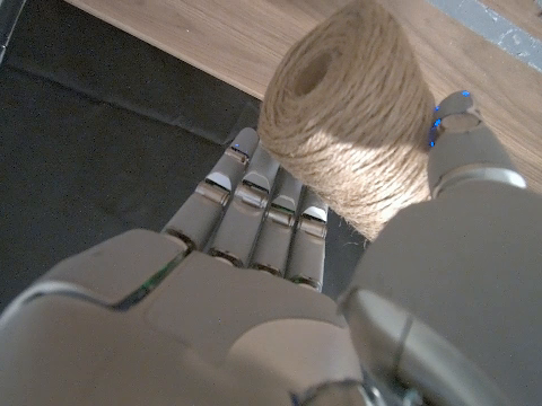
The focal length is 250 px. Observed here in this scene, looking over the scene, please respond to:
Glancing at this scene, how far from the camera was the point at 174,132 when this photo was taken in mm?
424

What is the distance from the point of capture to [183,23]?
343 mm

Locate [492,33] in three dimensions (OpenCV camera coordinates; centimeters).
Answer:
(19.3, -13.6, 21.5)

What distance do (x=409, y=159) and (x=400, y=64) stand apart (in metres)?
0.031

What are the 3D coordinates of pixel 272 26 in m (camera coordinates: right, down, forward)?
(0.003, -0.187, 0.295)

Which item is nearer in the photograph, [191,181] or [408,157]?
[408,157]

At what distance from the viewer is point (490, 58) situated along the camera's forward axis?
0.233 meters

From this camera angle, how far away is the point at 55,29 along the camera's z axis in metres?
0.414

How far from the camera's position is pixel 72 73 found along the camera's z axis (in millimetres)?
411

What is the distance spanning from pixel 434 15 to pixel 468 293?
0.875 feet

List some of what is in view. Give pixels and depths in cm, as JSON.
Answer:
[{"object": "cylinder", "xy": [349, 107], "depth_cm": 8.7}]

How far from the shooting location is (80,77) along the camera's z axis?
413 mm

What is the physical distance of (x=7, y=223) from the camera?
38.1 centimetres

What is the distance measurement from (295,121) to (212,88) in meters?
0.392

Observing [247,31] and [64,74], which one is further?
[64,74]

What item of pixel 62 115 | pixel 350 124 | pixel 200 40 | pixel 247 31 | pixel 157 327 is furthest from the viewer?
pixel 62 115

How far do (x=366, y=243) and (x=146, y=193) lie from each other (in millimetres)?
376

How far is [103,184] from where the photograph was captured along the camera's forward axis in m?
0.401
